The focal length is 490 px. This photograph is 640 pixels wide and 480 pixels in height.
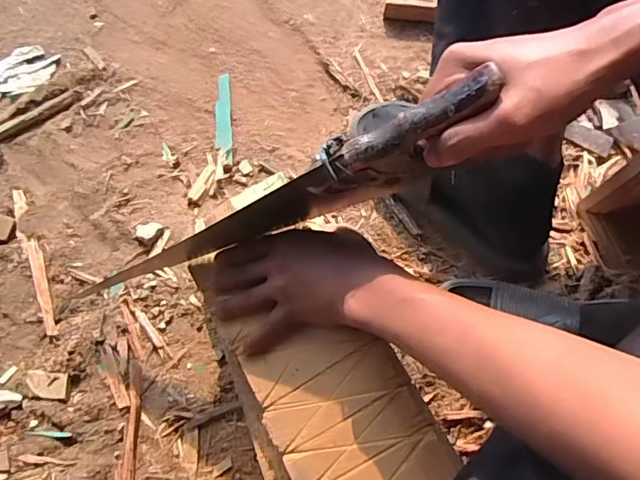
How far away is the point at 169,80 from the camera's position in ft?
2.14

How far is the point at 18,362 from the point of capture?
1.850 ft

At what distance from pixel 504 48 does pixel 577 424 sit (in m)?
0.20

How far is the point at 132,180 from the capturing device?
61.1 centimetres

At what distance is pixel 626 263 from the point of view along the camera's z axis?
1.719 ft

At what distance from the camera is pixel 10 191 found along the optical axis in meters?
0.61

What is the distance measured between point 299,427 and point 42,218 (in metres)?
0.42

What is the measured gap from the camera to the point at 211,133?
0.63 m

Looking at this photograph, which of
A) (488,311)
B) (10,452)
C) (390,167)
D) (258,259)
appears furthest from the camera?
(10,452)

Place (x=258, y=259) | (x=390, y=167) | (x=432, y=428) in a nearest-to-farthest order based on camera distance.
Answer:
1. (x=390, y=167)
2. (x=432, y=428)
3. (x=258, y=259)

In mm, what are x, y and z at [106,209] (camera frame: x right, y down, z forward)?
(-260, -37, 599)

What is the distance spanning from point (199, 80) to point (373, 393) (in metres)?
0.47

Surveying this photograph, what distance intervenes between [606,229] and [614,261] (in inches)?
1.44

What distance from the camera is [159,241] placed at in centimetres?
58.0

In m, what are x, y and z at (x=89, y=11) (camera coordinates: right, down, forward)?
(-0.323, -0.319, 0.683)

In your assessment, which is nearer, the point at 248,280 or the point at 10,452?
the point at 248,280

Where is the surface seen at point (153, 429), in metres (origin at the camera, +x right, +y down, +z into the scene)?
(-0.177, 0.202, 0.522)

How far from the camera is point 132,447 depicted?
519mm

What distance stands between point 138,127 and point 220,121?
0.11 metres

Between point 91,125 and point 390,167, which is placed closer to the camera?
point 390,167

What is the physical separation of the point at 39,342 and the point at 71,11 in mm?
453

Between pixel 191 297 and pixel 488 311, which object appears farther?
pixel 191 297

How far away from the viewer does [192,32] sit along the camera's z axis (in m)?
0.67
